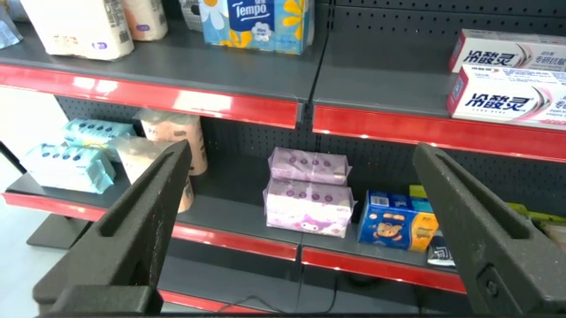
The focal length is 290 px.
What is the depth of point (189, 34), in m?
0.565
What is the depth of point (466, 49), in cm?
44.3
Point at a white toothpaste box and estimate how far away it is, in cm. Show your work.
Position in the image: (514, 96)
Endpoints: (505, 123), (511, 68)
Span in the image = √((511 - 505)² + (123 - 68)²) = 55 px
Actual span ≈ 6.9 cm
Distance = focal length · actual span / span in the image = 290 · 6.9 / 55 = 36.4 cm
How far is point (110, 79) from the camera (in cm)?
43.9
